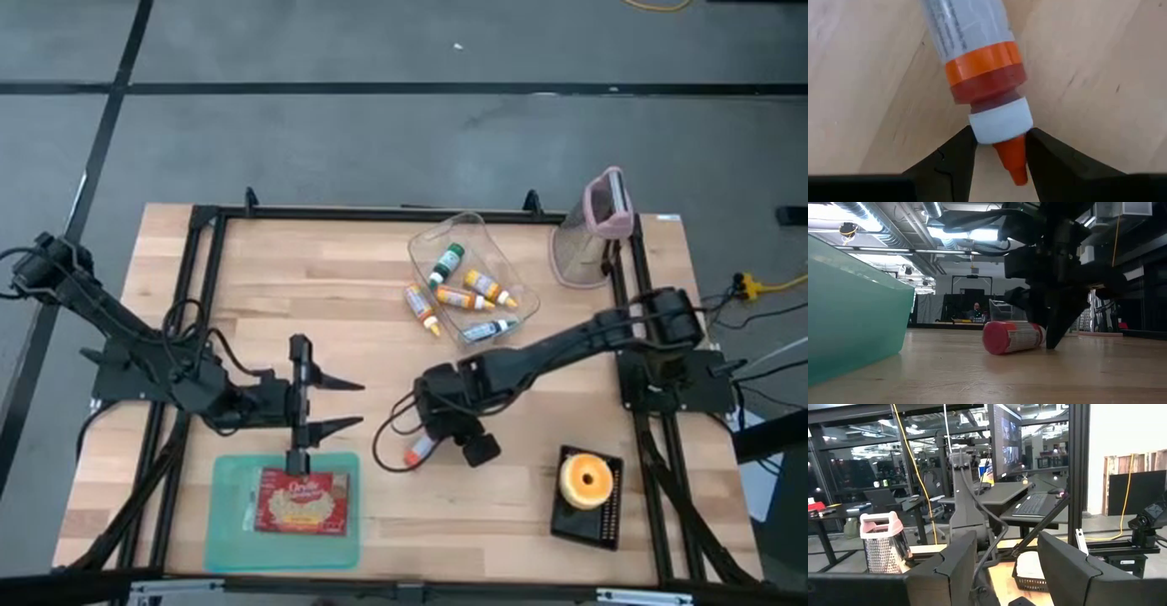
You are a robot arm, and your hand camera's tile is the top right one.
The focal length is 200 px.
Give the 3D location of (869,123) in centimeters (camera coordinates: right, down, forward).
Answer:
(-6.3, 1.2, 10.4)

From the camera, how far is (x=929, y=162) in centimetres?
6.5

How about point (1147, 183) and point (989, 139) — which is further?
point (989, 139)

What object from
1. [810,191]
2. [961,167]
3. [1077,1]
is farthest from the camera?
[1077,1]

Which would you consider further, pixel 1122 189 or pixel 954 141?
pixel 954 141

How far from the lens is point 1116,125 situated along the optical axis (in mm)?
101

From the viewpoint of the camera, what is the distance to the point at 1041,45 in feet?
0.323

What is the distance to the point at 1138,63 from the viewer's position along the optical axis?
0.098 meters

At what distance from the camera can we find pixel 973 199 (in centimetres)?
10.6

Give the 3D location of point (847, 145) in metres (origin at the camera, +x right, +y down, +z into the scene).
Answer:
(-0.077, 0.024, 0.105)

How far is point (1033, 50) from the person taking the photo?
99 millimetres

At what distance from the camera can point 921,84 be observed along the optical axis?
101 millimetres

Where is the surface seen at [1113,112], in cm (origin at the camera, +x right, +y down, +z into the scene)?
(6.4, 0.6, 10.0)

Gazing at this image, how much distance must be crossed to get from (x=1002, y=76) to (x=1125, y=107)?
68mm

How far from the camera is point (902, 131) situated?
0.340 feet

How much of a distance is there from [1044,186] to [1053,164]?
1.4 centimetres

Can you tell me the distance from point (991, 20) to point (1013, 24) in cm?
2.0

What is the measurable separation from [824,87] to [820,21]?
0.034 meters

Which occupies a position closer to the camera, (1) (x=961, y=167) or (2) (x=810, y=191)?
(2) (x=810, y=191)

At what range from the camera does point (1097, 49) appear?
9.8 centimetres

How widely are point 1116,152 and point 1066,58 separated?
55 mm

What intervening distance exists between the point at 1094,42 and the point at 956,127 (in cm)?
8.2

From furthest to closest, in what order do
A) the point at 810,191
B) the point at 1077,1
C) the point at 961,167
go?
the point at 1077,1
the point at 961,167
the point at 810,191
